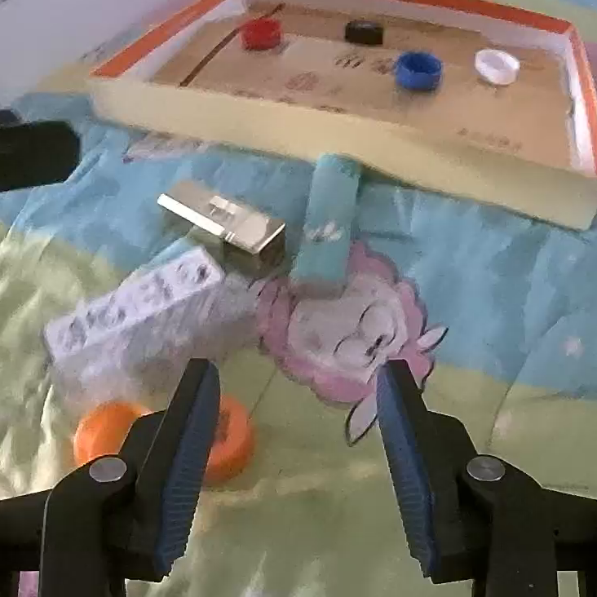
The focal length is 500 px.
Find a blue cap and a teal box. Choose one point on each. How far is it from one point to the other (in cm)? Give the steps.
Blue cap: pixel (417, 69), depth ≈ 31.5 cm
Teal box: pixel (328, 223), depth ≈ 21.6 cm
Offset across the image ≈ 12.5 cm
Depth offset = 31.5 - 21.6 = 9.9 cm
Distance = sqrt(offset across the image^2 + depth offset^2) = sqrt(12.5^2 + 9.9^2) = 15.9 cm
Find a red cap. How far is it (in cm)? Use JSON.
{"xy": [263, 35], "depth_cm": 34.1}
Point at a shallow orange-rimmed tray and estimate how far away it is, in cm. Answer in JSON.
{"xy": [336, 133], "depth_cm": 24.1}
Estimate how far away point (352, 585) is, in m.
0.12
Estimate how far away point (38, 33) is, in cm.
34.1
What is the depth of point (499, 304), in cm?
19.4
